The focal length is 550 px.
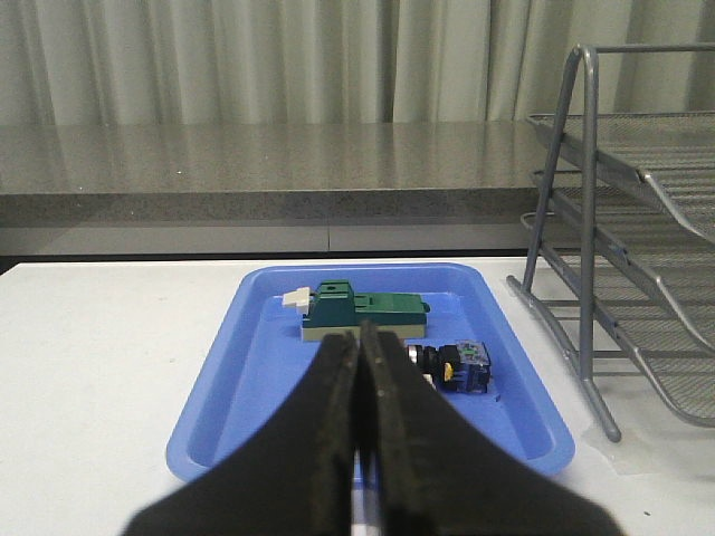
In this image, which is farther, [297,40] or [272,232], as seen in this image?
[297,40]

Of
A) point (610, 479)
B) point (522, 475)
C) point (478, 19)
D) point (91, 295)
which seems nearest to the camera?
point (522, 475)

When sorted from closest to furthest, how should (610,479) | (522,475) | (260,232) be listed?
(522,475) < (610,479) < (260,232)

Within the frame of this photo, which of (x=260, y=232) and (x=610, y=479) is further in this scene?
(x=260, y=232)

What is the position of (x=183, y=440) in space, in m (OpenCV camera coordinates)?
(-0.114, 0.129, 0.362)

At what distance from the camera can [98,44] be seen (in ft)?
4.05

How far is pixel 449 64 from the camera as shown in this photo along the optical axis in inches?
48.72

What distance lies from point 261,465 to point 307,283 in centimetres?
55.3

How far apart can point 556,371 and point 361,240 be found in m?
0.32

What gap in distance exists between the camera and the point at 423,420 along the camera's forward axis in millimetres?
78

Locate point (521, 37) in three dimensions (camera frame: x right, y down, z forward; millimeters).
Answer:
(359, -454, 1216)

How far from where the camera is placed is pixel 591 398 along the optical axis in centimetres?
42.3

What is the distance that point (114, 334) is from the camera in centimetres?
55.4

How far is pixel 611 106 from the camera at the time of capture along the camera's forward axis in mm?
1267

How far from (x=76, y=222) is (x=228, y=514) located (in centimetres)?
74.8

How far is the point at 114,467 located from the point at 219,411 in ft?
0.25

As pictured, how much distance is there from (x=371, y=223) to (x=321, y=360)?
0.62 meters

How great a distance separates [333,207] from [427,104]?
687 millimetres

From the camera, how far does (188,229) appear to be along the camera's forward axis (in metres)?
0.72

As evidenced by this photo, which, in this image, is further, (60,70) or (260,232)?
(60,70)

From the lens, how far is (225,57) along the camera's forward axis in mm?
1283

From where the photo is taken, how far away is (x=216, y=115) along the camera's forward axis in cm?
132.9

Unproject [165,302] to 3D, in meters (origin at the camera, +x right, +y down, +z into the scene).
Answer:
(-0.216, 0.066, 0.618)
